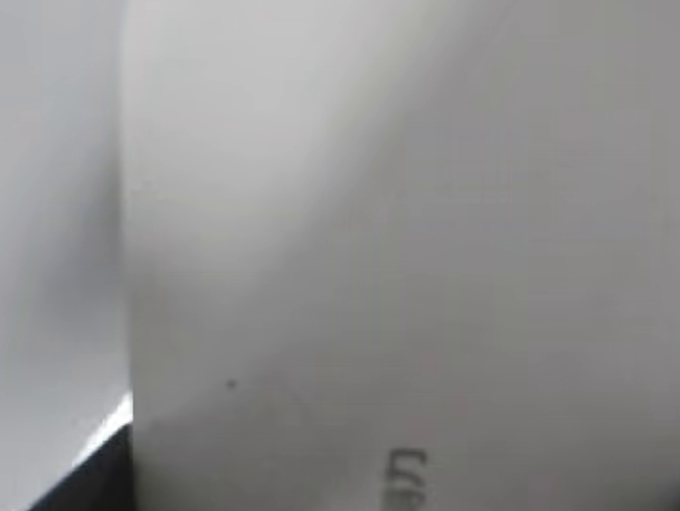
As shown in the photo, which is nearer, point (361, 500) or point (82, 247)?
point (361, 500)

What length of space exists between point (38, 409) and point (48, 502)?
0.203ft

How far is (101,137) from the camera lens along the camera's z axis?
14.3 cm

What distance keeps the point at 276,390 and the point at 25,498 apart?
3.13 inches

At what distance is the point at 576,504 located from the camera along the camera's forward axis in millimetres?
100

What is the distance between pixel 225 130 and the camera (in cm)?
9.8

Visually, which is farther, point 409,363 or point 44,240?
point 44,240

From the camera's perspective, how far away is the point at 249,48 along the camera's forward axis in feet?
0.316

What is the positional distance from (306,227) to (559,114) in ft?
0.094

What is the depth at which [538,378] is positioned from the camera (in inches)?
3.85

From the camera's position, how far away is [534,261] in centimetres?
9.6

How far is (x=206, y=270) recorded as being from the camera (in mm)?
100

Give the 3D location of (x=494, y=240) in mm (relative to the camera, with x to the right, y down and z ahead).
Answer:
(16, -2, 96)

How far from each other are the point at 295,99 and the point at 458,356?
32mm

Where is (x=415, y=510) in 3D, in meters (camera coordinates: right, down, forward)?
(0.008, 0.028, 0.101)

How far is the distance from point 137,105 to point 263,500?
0.044 m

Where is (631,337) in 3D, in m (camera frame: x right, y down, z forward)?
(0.031, 0.009, 0.097)

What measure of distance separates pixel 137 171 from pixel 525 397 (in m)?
0.047

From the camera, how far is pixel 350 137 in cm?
9.7

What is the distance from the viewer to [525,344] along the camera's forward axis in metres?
0.098

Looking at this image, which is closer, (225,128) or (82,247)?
(225,128)
